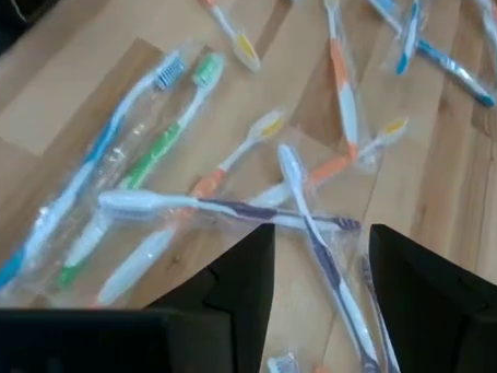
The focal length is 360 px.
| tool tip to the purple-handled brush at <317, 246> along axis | 12.1 cm |
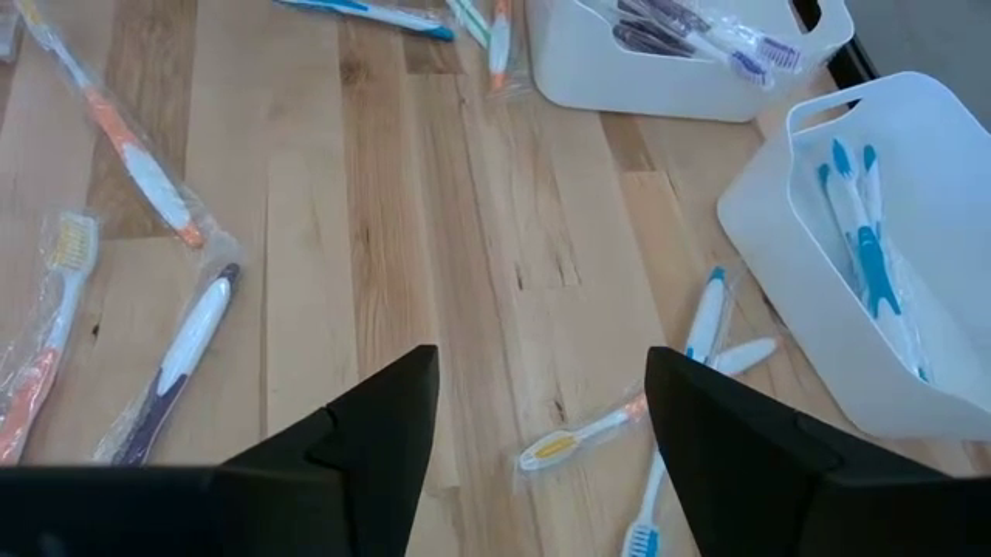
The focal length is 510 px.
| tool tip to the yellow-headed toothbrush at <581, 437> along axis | 12.1 cm |
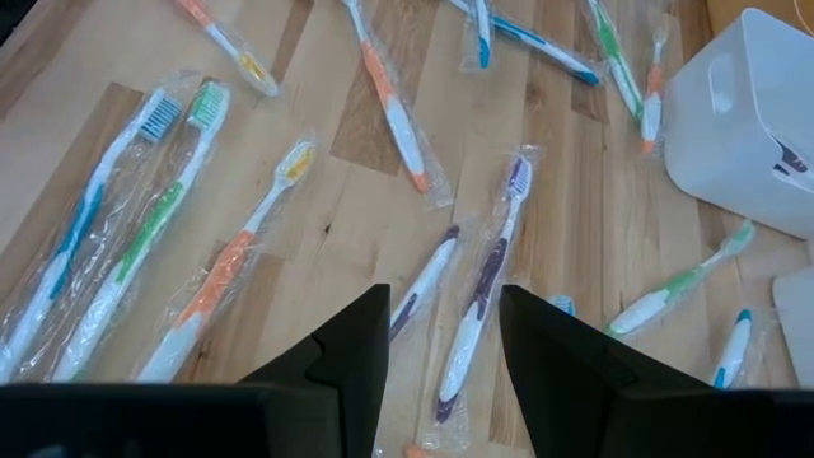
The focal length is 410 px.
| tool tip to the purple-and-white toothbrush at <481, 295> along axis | 13.4 cm |
